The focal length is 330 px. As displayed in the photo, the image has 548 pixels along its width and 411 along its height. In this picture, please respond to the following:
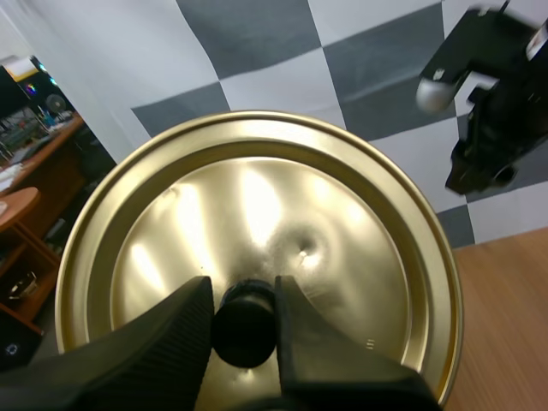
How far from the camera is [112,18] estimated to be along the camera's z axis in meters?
0.442

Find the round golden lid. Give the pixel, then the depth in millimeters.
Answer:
[342, 206], 157 millimeters

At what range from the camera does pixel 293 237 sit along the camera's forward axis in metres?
0.156

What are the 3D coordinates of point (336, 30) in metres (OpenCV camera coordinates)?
(0.074, -0.232, 0.439)

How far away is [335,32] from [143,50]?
0.872 feet

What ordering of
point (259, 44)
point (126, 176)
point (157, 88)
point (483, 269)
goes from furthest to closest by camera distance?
1. point (483, 269)
2. point (157, 88)
3. point (259, 44)
4. point (126, 176)

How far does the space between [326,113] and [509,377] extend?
42.6 cm

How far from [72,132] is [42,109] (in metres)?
0.773

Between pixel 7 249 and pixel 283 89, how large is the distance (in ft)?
8.128

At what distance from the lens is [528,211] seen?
552mm

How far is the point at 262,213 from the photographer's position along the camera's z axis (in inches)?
6.20

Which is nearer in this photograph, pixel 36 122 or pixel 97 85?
pixel 97 85

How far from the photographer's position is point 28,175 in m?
2.496

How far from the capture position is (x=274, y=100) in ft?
1.606

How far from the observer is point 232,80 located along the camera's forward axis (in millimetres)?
479

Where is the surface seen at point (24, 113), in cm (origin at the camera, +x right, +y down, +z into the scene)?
(-240.9, -86.3, 310.5)

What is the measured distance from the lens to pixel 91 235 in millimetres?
152

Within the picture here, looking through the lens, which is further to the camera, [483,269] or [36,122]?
[36,122]
